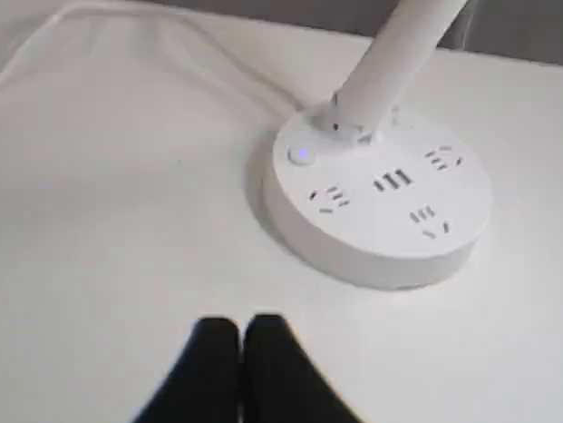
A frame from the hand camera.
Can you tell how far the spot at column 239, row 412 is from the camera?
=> Around 9.5 cm.
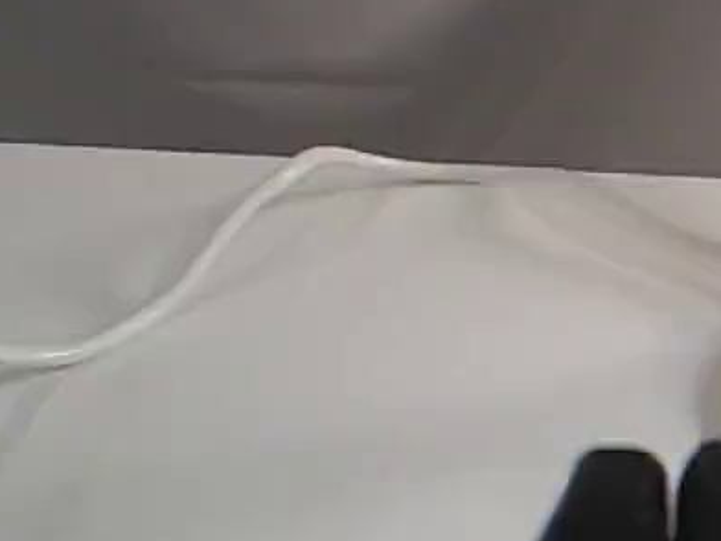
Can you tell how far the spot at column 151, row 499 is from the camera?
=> Around 49.9 cm.
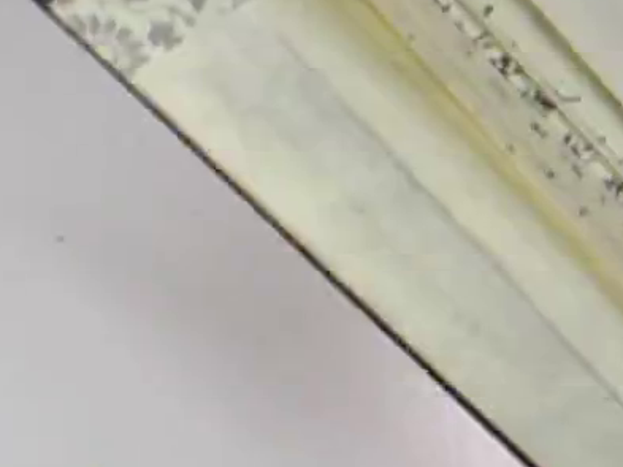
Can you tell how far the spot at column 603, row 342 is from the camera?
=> Around 22.1 cm.
